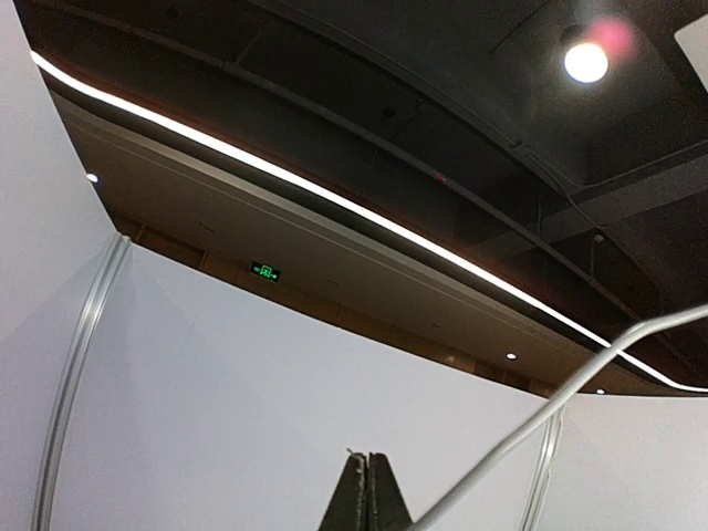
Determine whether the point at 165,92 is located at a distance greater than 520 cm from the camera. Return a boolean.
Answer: false
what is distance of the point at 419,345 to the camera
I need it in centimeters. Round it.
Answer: 420 cm
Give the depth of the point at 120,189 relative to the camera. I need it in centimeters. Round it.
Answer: 287 cm
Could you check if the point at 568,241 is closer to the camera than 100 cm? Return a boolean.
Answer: false
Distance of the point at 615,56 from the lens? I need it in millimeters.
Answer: 1429 mm
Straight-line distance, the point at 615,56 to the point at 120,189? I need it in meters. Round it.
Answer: 3.88 m
